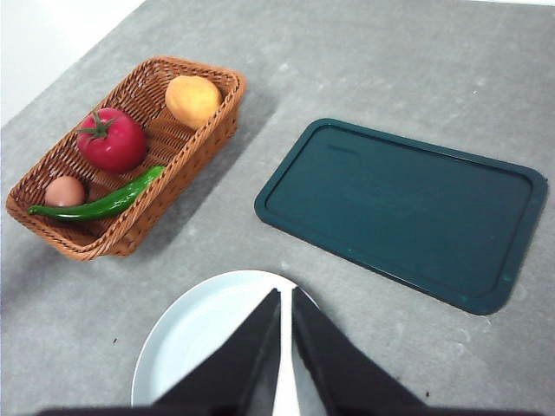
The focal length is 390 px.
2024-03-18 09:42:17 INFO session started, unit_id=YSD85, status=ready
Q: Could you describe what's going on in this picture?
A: A grey speckled surface holds a woven basket of food, a dark green rectangular tray and a round plate. The basket has a few items in it, including something red and round and a long green pepper. Dark gripper fingers reach in from the bottom of the view.
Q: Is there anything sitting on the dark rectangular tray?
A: No, the tray is empty.
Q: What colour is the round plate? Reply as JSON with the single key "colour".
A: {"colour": "white"}
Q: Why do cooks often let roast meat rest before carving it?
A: Resting helps the meat hold on to its juices, so less runs out when it is cut.
Q: Could you work out the distance between the spot at pixel (422, 105) and the spot at pixel (512, 332)? In inches, please.
A: 10.8
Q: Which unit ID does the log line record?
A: The unit ID is YSD85.
Q: Can you measure the wicker basket near (205, 139) to the tomato near (111, 140)? In inches, please.
A: 5.0
